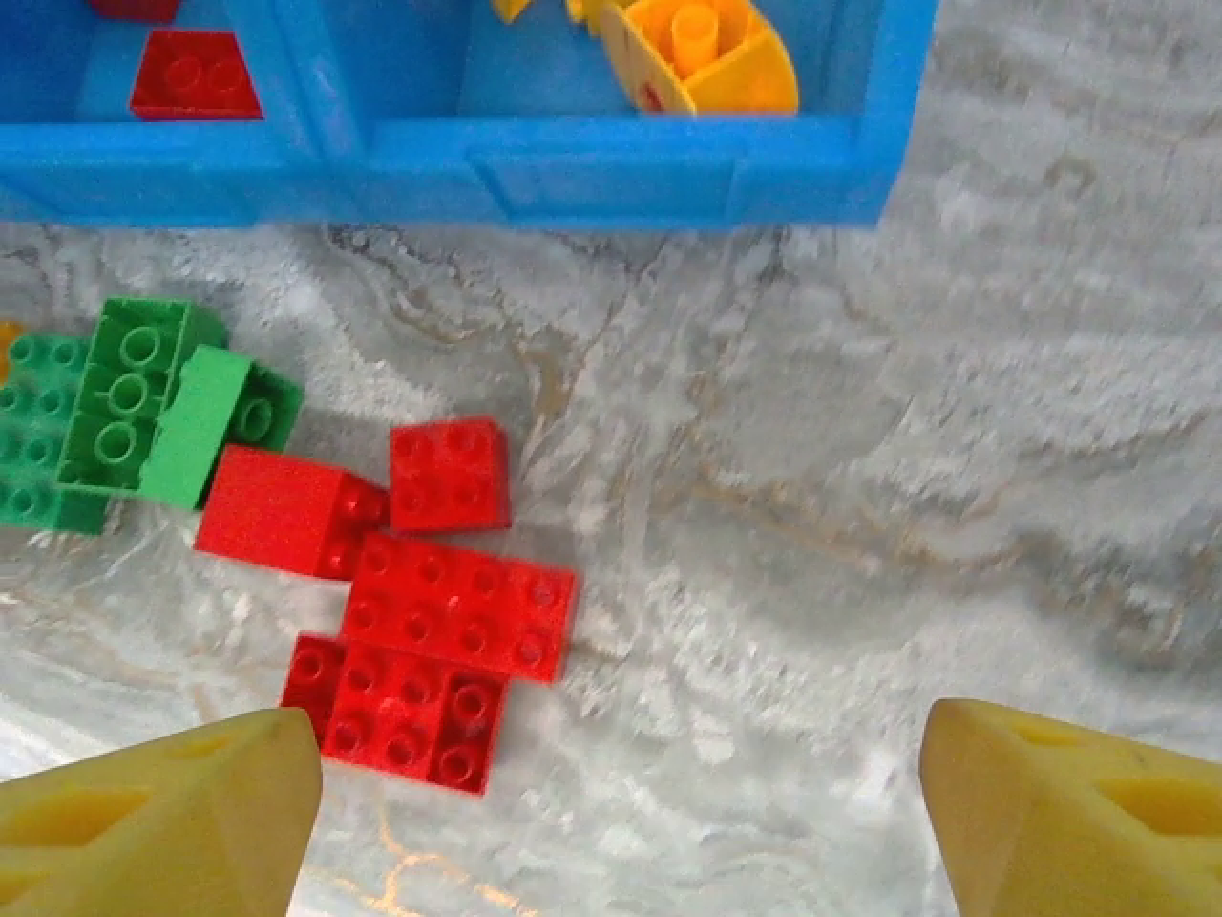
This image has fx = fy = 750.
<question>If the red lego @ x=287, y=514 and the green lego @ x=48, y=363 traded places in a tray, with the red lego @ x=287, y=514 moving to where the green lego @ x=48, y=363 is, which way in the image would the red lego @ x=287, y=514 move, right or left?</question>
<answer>left</answer>
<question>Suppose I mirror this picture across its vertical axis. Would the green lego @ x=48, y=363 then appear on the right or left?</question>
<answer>right</answer>
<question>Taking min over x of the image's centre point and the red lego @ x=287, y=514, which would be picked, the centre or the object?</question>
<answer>the object</answer>
